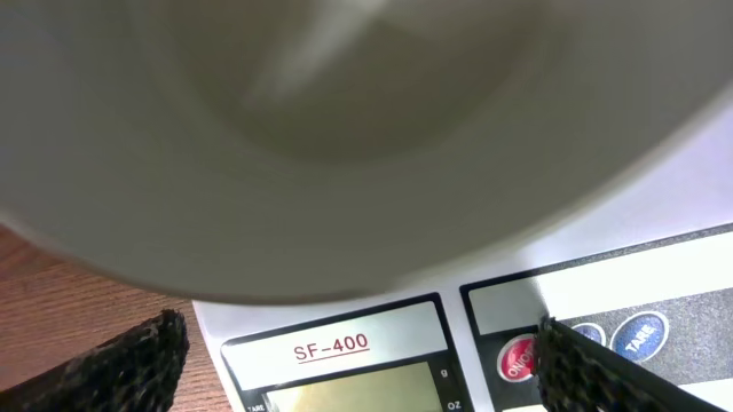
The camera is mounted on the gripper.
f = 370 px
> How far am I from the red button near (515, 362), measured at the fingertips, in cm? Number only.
4.3
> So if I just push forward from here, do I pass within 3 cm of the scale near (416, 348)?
yes
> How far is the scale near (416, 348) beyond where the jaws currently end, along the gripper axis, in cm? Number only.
0.5
